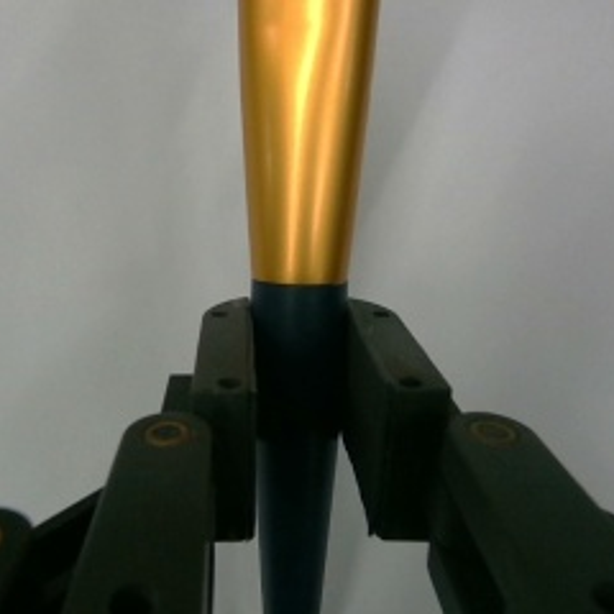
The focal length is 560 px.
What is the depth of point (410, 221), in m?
0.151
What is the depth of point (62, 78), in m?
0.156
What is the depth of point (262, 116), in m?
0.080
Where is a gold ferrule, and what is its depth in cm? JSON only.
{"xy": [305, 37], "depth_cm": 7.6}
